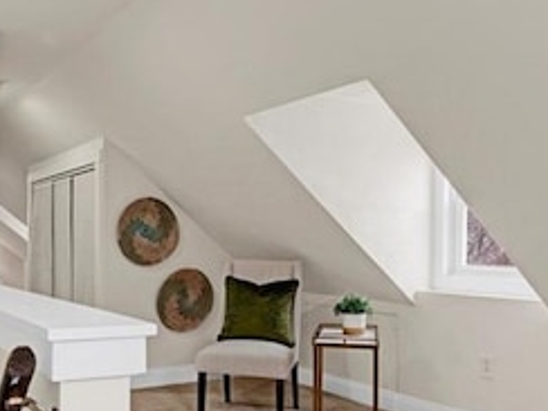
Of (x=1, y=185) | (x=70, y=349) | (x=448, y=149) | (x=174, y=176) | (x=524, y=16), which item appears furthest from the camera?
(x=1, y=185)

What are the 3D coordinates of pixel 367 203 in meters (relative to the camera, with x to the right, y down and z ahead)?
(0.53, 0.00, 4.41)

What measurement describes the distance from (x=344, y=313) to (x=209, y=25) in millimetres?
1702

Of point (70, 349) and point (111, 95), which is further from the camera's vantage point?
point (111, 95)

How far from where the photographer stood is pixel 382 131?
4350mm

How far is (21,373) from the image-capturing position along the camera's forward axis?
1304 millimetres

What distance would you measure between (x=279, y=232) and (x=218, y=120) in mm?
1100

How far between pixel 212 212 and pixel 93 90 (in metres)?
1.27

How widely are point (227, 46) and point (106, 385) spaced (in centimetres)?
246

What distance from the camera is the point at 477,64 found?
2.74 metres

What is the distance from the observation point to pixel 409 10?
2676 millimetres

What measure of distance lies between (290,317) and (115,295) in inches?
55.9

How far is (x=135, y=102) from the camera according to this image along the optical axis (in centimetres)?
446

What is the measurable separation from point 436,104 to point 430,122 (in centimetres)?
13

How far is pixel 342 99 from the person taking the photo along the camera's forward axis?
415cm

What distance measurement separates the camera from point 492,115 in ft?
9.56

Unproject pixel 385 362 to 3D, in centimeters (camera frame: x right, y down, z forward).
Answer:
(69, 102, 468)

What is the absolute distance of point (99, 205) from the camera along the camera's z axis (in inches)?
206

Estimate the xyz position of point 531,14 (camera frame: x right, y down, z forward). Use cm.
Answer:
(79, -59, 243)

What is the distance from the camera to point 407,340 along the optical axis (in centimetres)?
452

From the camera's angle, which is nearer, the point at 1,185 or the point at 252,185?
the point at 252,185

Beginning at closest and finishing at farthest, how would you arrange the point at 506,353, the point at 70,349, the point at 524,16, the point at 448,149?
1. the point at 70,349
2. the point at 524,16
3. the point at 448,149
4. the point at 506,353

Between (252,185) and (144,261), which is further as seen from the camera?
(144,261)
